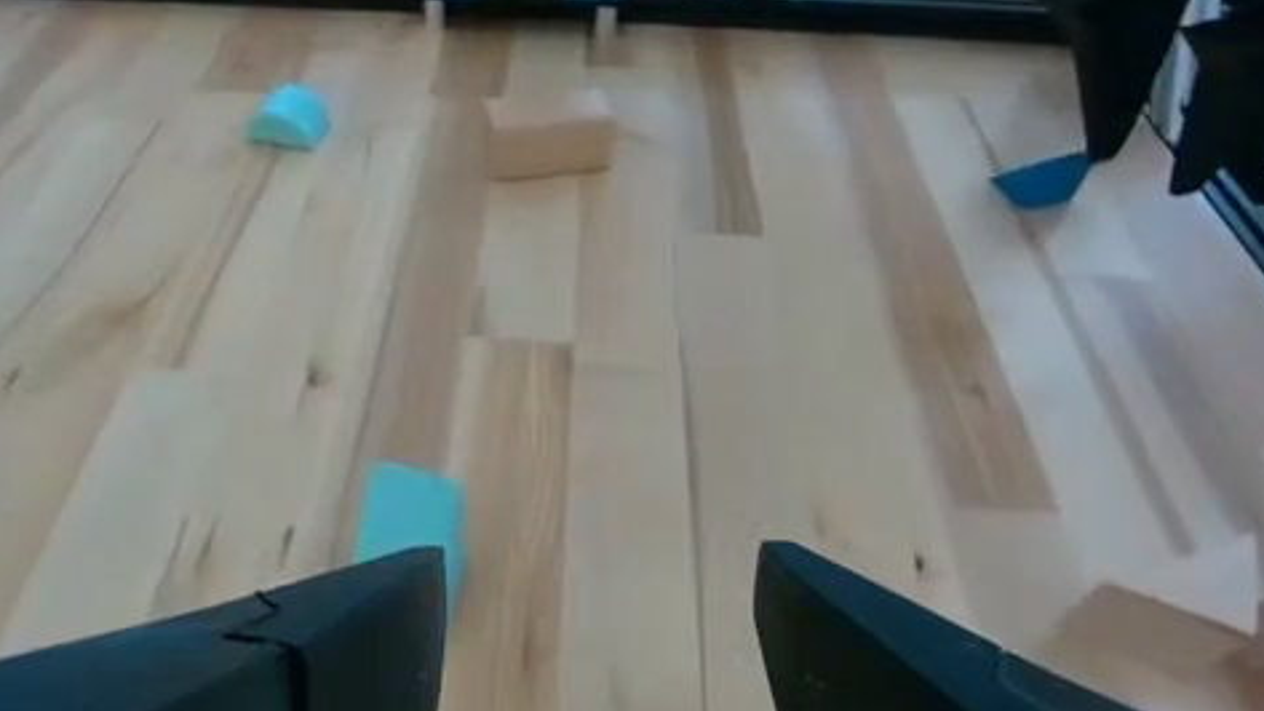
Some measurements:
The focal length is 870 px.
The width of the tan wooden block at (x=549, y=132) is 3.8 centimetres.
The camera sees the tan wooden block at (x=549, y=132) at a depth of 42.3 centimetres.
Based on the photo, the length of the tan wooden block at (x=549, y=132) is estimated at 6.1 centimetres.
